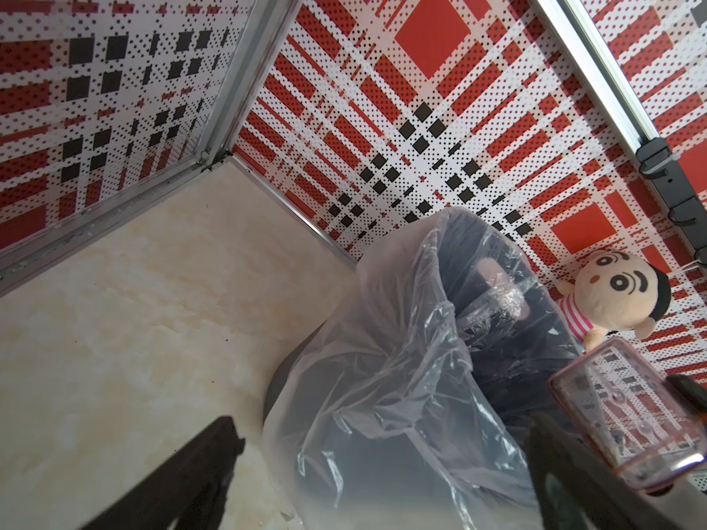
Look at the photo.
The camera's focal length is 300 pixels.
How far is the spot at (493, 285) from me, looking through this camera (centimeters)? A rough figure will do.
Roughly 32 cm.
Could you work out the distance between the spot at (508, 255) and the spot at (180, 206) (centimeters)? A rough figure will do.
Roughly 42 cm.
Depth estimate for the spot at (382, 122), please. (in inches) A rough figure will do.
Roughly 18 in.
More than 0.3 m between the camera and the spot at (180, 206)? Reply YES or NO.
YES.
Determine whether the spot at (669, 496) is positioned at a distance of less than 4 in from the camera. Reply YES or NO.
NO.
